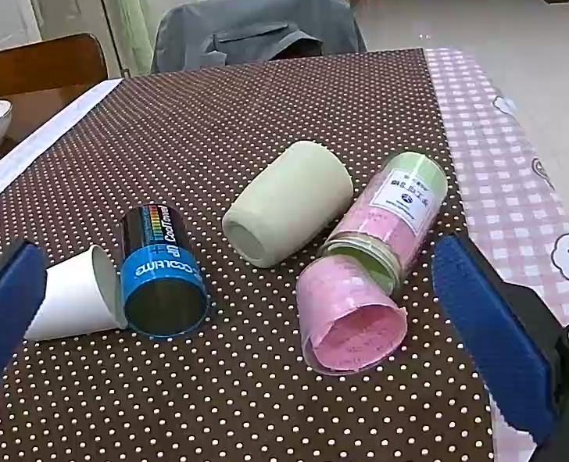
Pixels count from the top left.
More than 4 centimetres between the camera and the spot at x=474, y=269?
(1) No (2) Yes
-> 2
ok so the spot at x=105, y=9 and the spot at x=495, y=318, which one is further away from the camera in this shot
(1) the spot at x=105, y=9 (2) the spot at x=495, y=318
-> 1
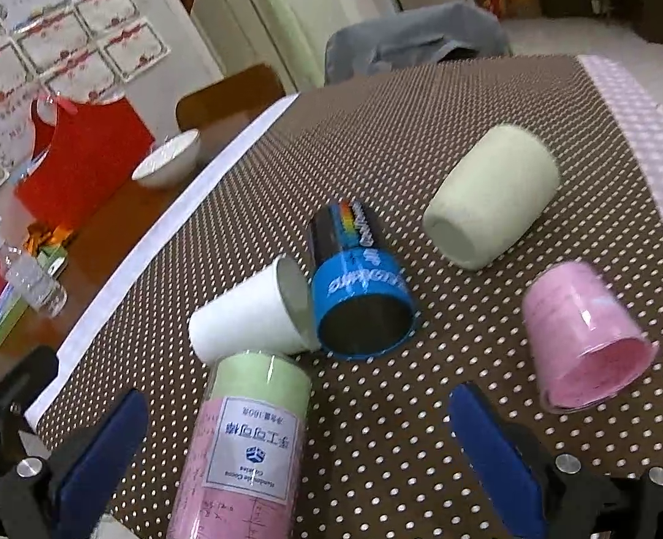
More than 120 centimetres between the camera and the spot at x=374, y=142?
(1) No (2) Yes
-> 1
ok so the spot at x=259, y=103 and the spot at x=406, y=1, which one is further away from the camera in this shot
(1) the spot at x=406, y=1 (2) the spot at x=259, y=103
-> 1
